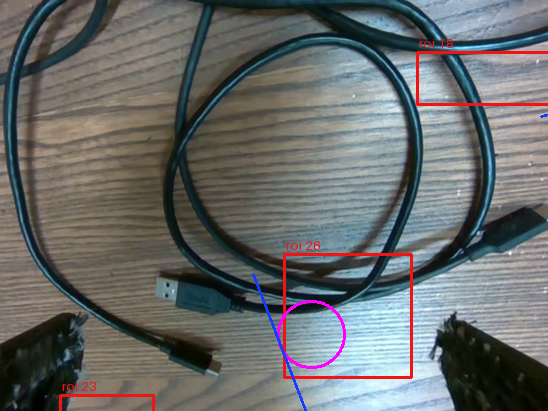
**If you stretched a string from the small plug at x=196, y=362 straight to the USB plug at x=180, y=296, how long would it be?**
4.4 centimetres

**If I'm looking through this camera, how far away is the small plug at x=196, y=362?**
20.9 centimetres

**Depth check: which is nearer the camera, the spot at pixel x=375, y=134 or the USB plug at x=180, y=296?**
the spot at pixel x=375, y=134

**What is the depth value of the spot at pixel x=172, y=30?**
15.2 centimetres

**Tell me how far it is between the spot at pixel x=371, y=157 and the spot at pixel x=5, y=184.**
18.1 centimetres

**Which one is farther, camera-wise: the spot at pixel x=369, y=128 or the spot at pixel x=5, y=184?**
the spot at pixel x=5, y=184

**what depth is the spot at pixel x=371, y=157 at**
16.5 centimetres

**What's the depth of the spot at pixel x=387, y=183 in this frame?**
16.9 centimetres

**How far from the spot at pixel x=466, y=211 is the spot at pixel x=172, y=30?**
15.2 centimetres

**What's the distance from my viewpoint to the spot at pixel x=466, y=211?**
17.1 centimetres

